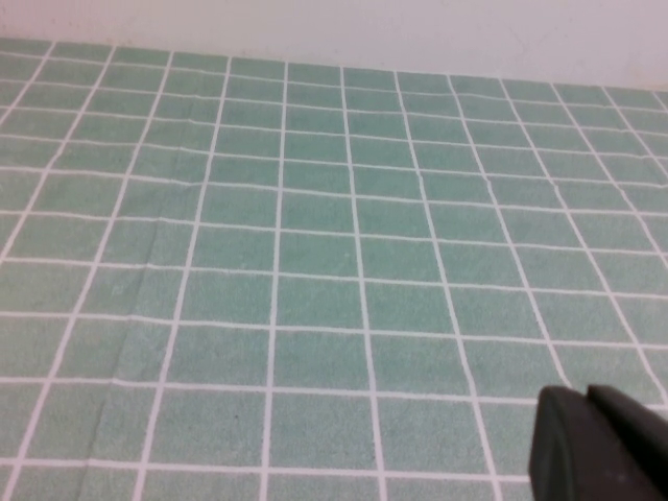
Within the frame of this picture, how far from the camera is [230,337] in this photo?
306 millimetres

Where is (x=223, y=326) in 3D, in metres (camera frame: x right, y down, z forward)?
(-0.050, 0.034, 0.311)

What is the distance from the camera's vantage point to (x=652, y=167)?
480 millimetres

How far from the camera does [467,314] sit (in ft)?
1.111

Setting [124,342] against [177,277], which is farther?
[177,277]

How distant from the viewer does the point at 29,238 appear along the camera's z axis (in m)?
0.342

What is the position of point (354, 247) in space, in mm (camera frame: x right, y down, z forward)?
(17, -6, 369)

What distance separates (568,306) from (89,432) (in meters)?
0.254

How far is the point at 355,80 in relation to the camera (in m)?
0.535

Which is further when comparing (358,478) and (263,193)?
(263,193)

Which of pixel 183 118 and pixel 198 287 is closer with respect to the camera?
pixel 198 287

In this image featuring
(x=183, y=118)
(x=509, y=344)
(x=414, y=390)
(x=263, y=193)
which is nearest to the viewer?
(x=414, y=390)

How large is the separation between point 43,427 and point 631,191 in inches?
15.80

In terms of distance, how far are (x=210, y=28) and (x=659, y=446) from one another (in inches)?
20.11

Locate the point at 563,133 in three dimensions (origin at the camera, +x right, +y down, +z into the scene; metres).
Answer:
(0.189, -0.100, 0.505)

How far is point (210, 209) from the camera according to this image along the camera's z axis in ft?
1.247

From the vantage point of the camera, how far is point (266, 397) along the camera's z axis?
282 millimetres

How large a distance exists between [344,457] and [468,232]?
0.182m

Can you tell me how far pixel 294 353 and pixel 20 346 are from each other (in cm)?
12.4

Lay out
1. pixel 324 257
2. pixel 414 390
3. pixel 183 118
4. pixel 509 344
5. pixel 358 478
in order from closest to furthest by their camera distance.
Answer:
pixel 358 478
pixel 414 390
pixel 509 344
pixel 324 257
pixel 183 118

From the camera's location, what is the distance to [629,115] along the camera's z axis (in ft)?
1.779

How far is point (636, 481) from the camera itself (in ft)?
0.269

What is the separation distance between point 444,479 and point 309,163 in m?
0.238
